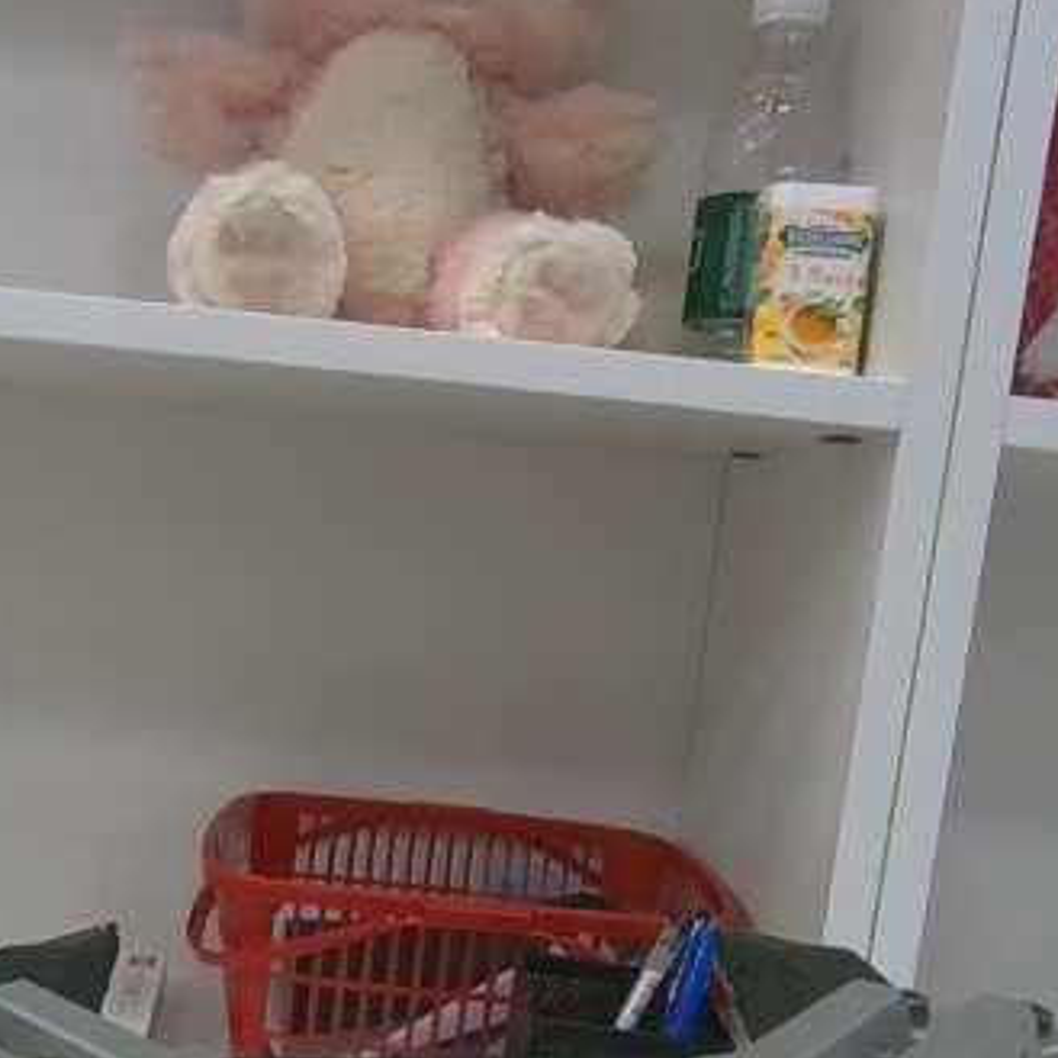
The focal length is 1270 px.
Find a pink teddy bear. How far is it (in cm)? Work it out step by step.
Pixel: (406, 155)
Edge pixels: (144, 79), (654, 123)
Size in pixels = sqrt((654 - 144)^2 + (123 - 79)^2) = 512 px
Real size: about 23.2 cm
Distance from the camera = focal length * real size / size in pixels = 1270 * 23.2 / 512 = 57.5 cm
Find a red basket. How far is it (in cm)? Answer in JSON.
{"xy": [377, 924], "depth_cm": 53.1}
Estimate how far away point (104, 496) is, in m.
0.698
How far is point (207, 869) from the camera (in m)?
0.560
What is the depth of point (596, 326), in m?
0.495
